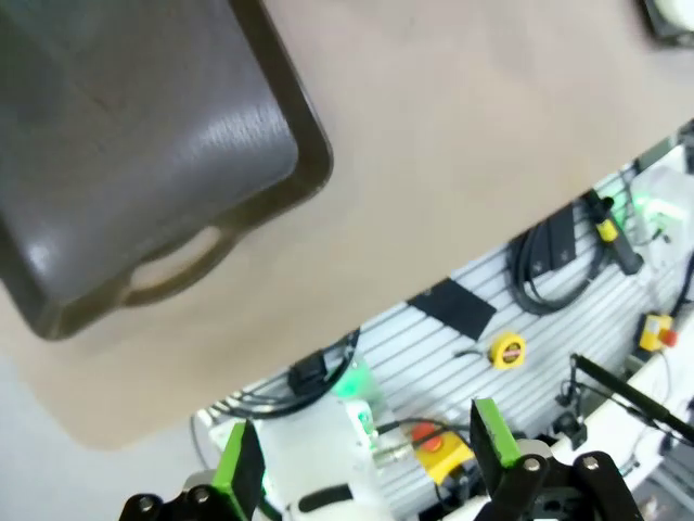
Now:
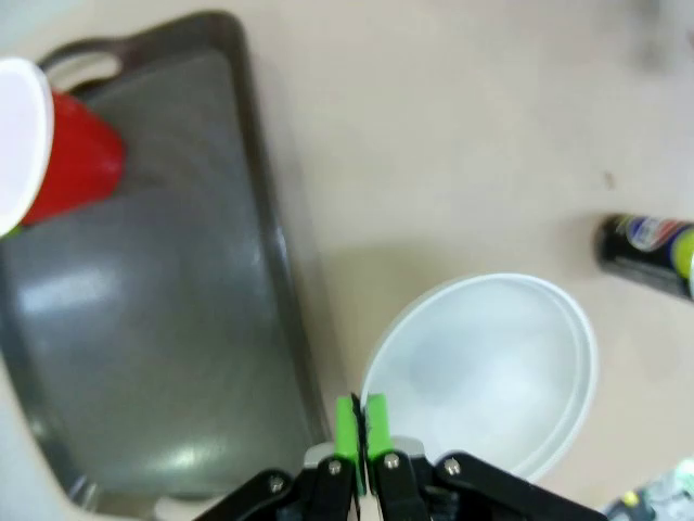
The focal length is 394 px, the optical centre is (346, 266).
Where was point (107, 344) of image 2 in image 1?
[63, 91]
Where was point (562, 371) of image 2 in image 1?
out of view
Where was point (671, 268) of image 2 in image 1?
out of view
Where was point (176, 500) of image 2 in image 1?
[153, 261]
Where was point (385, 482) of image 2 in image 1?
on the gripper
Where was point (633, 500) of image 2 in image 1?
[613, 234]
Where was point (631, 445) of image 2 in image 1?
[581, 113]
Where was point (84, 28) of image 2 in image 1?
out of view
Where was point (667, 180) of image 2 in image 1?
out of view
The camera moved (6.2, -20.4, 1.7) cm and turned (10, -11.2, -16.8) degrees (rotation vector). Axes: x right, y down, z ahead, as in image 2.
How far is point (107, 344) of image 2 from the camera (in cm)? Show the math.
Same point in image 1: (63, 91)
Lens distortion: too large to triangulate
Depth ≈ 26.9 cm
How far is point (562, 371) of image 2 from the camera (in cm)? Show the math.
Same point in image 1: out of view, so can't triangulate
Depth ≈ 15.4 cm
